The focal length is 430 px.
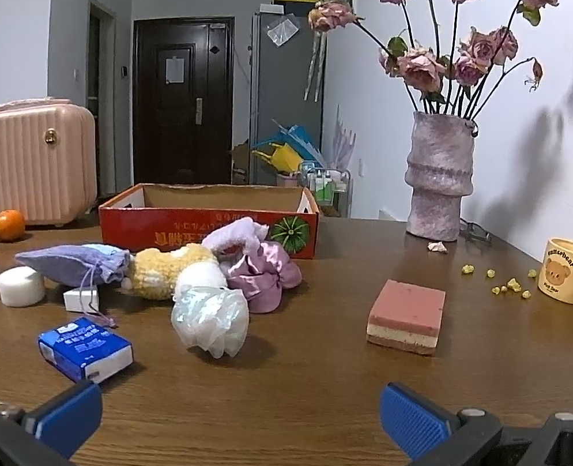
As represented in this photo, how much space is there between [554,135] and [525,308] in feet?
1.284

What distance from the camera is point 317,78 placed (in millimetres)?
3173

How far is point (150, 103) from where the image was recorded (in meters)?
4.731

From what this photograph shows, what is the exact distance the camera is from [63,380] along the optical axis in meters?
0.303

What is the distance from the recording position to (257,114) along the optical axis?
3.205 m

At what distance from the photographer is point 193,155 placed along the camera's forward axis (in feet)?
16.314

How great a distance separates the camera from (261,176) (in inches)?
129.54

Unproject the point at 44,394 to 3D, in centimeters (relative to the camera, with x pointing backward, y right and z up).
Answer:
(-28.2, -19.0, -12.4)

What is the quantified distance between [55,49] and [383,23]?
2.267 meters

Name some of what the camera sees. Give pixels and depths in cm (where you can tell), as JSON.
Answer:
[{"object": "pink layered sponge", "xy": [406, 316], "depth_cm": 39.5}, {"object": "lilac drawstring pouch", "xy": [69, 263], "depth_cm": 41.7}, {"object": "crumpled clear plastic bag", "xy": [210, 312]}, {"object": "blue tissue pack", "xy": [85, 347], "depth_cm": 31.1}, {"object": "open red cardboard box", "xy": [138, 223], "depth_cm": 60.5}]

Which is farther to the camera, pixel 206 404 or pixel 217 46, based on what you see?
pixel 217 46

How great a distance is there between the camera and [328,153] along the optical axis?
9.858 ft

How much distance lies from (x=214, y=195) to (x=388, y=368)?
0.550 m

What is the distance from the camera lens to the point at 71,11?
2.757 meters

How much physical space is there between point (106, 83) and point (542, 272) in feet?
14.192

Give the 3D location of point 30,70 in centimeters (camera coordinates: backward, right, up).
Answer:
(-247.1, -174.1, 120.2)

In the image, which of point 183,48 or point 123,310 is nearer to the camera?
point 123,310

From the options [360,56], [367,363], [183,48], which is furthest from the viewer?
[183,48]
